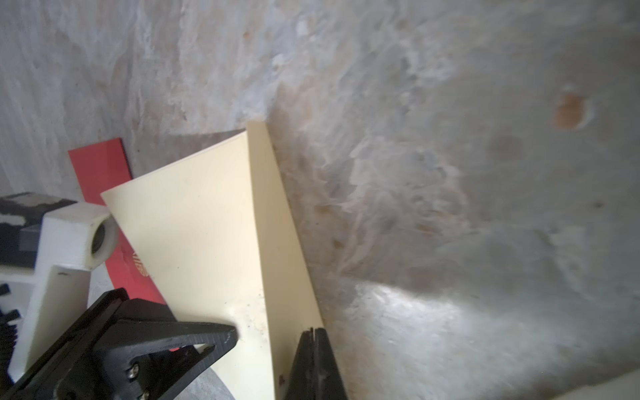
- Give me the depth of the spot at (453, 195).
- 8.3cm.
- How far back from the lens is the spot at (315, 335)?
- 8.6cm.
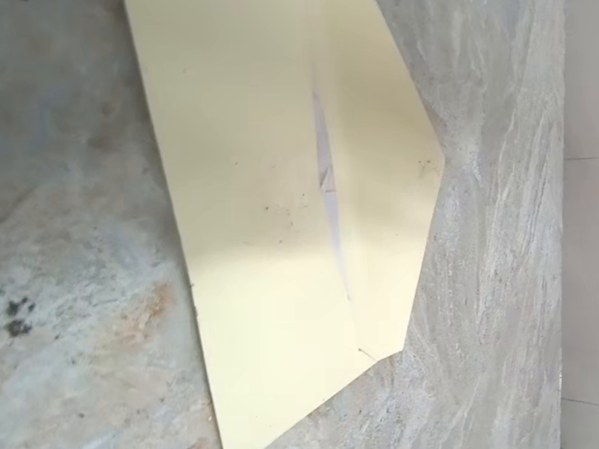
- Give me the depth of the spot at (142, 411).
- 21.0cm.
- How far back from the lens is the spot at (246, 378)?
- 23.9cm.
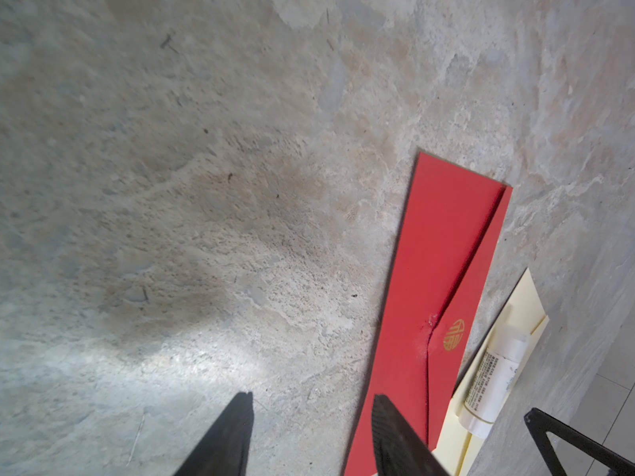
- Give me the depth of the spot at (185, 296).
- 10.5cm.
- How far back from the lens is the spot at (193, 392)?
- 11.4cm.
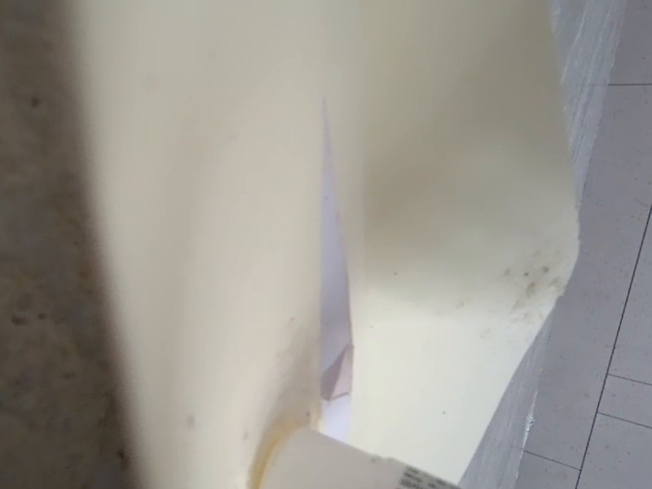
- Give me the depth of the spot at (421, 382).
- 16.4cm.
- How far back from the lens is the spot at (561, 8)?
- 28.9cm.
